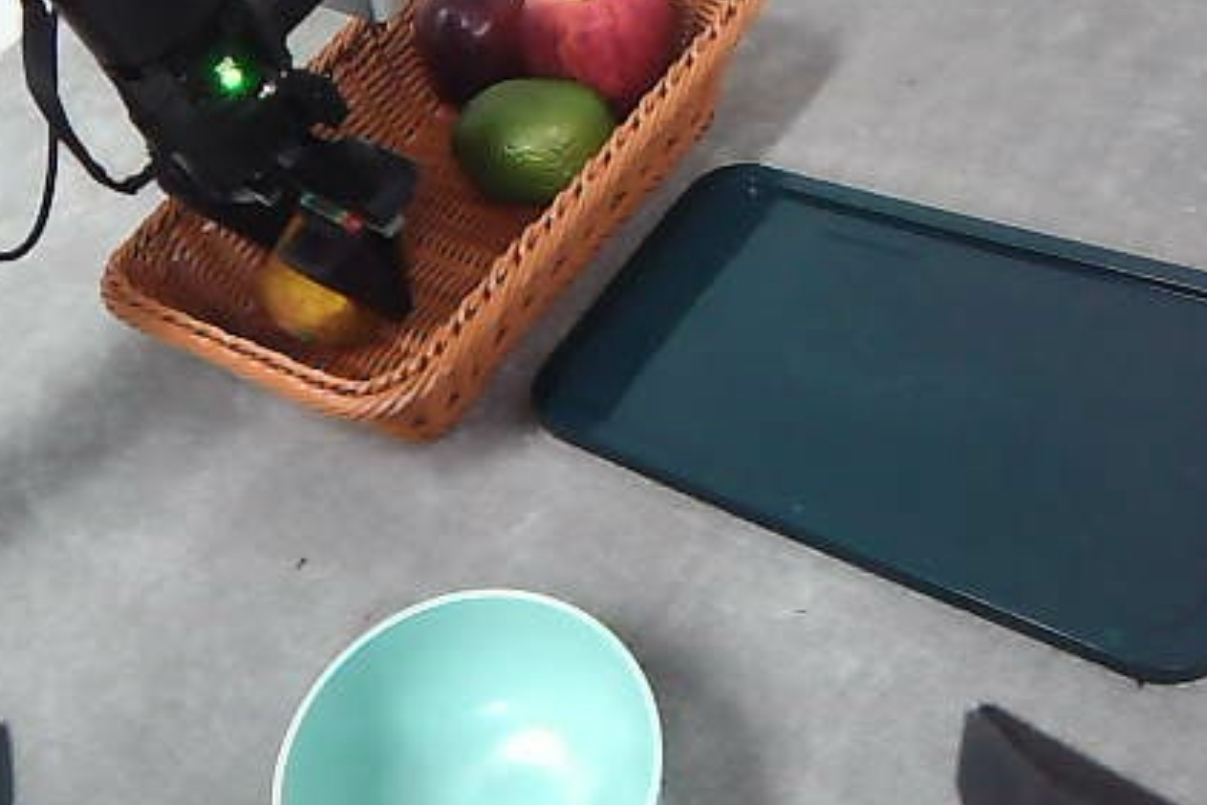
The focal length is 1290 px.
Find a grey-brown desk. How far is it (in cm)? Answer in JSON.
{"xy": [1033, 15], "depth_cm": 59.0}
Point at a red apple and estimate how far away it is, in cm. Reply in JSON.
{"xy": [597, 21], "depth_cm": 56.0}
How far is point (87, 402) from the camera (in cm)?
61.5
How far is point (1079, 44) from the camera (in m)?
0.570
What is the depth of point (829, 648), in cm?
42.9
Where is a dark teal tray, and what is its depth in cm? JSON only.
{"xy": [953, 402], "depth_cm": 47.0}
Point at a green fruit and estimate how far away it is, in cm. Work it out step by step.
Position in the image: (534, 136)
Opposite edges: (476, 187), (574, 83)
Span in pixels = √((574 − 476)² + (187 − 83)²) = 143 px
Real span ≈ 6.2 cm
Depth = focal length × real span ÷ span in pixels = 1290 × 6.2 ÷ 143 = 55.9 cm
